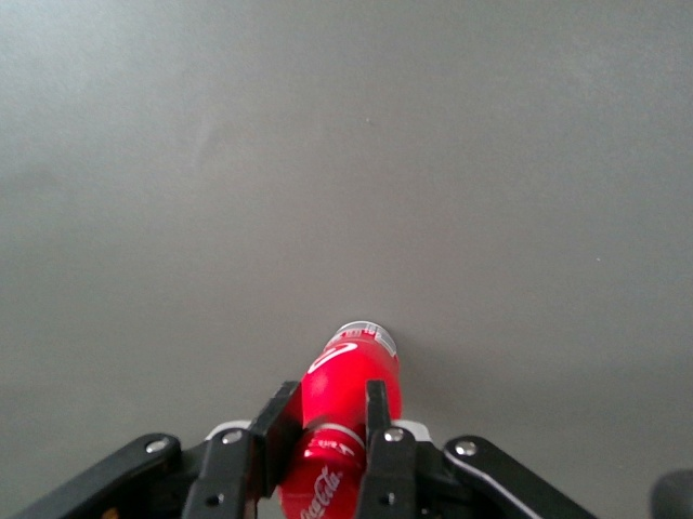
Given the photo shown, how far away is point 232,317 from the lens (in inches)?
12.82

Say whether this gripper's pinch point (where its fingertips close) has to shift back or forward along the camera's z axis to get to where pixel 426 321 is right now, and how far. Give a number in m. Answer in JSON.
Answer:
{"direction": "forward", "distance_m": 0.152}

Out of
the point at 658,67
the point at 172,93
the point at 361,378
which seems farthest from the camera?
the point at 172,93

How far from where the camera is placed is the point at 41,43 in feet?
1.13

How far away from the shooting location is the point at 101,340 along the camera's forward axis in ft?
1.12

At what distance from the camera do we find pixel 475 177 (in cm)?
30.2

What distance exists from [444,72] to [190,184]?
8.35 inches

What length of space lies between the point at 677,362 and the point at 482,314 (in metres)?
0.14

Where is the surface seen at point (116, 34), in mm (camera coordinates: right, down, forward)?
(-192, -185, 337)

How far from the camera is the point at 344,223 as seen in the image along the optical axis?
314 mm

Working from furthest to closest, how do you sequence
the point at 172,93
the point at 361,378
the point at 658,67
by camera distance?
the point at 172,93, the point at 658,67, the point at 361,378

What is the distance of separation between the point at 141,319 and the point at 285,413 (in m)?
0.25

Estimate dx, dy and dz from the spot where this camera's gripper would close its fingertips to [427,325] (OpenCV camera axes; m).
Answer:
(0.065, -0.005, 0.152)

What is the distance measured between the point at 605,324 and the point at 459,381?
11.0cm

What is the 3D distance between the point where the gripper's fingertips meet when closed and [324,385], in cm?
1.2

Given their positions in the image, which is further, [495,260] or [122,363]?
[122,363]

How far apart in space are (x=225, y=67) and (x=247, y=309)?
191 millimetres

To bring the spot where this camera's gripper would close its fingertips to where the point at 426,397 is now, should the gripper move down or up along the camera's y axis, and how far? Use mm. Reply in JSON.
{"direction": "down", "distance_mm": 48}

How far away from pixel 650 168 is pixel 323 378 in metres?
0.27

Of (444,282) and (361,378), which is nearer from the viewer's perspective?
(361,378)

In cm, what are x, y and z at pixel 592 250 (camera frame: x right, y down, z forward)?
(17.0, -0.7, 29.2)

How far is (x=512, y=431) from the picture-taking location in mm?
299

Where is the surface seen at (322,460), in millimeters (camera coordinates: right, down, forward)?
(-9, 59, 122)

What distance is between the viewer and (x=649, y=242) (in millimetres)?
287

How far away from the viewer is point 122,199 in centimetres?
33.7

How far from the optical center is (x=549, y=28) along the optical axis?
0.966 feet

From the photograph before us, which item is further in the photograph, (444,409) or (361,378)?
(444,409)
